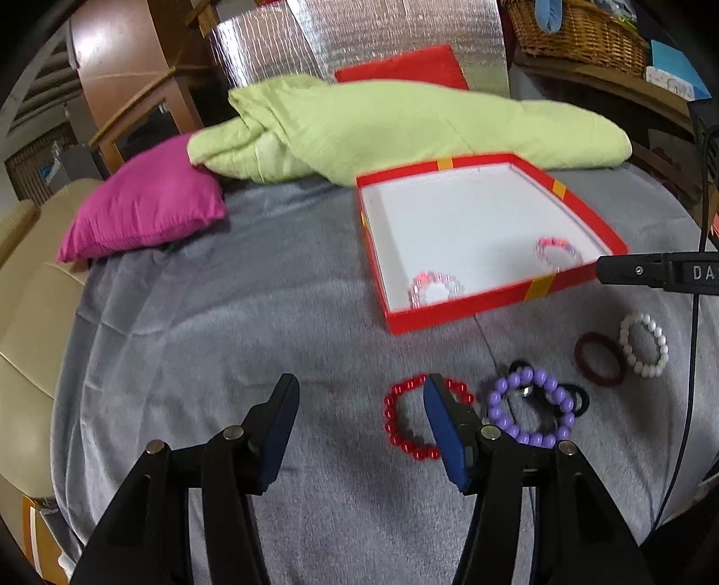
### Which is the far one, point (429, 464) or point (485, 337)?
point (485, 337)

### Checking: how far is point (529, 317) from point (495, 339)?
3.8 cm

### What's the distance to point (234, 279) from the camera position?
33.4 cm

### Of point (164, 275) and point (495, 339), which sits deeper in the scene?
point (164, 275)

